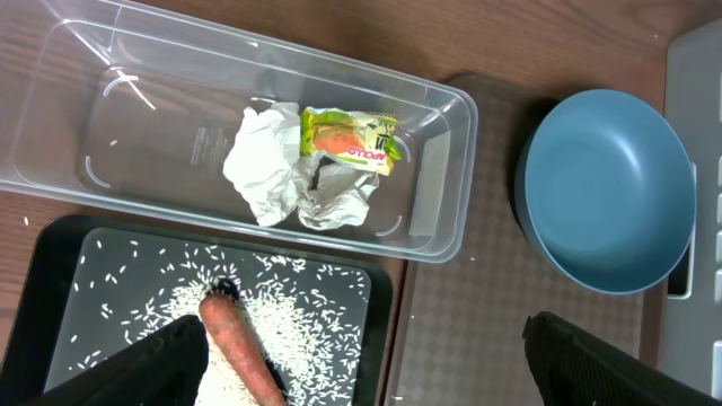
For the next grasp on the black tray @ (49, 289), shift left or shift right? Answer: left
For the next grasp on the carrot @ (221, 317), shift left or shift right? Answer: left
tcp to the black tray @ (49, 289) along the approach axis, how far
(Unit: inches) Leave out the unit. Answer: 6.0
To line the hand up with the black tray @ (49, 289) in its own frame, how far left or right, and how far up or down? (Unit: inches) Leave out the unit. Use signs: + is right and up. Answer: (-9.7, -4.4)
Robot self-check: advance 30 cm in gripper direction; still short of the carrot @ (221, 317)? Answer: No
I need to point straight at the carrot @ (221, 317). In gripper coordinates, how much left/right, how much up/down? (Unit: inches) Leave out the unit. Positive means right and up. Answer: (-4.5, -5.4)
